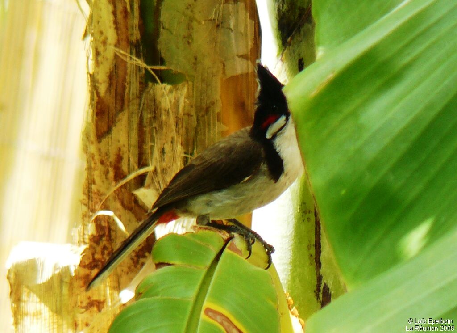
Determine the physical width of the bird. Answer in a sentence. It measures about 8.3 centimeters.
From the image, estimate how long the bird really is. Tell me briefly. Probably 18.0 centimeters.
